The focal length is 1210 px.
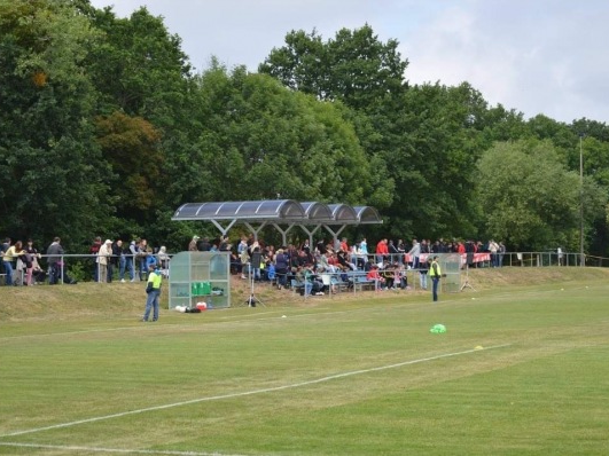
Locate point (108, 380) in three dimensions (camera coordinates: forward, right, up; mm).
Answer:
(20717, -3360, -2623)

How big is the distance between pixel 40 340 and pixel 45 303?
11.7 metres

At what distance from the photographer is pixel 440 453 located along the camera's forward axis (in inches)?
515

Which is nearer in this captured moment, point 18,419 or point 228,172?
point 18,419

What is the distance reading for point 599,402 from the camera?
17.0m

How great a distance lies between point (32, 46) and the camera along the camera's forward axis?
59.1 metres

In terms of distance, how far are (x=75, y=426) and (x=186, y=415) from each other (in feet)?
5.23

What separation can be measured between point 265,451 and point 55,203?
48214 millimetres

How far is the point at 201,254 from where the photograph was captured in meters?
47.1

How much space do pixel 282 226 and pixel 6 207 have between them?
15347mm

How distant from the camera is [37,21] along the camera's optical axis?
58.3 m

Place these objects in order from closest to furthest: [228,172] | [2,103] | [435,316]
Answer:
1. [435,316]
2. [2,103]
3. [228,172]

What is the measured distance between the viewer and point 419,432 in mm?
14548

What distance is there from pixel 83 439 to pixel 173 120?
66.2 meters

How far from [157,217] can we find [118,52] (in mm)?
11929

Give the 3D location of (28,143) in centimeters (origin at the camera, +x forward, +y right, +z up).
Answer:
(5802, -1326, 405)

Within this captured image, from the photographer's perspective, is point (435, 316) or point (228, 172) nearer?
point (435, 316)

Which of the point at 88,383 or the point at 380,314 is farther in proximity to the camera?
the point at 380,314

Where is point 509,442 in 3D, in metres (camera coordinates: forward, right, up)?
(13.67, 2.32, -2.43)

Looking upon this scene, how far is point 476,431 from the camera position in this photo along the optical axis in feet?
47.7

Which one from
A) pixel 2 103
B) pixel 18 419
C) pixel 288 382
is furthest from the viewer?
pixel 2 103

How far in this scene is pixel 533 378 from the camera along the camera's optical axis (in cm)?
2016

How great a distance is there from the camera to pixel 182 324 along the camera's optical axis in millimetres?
38248
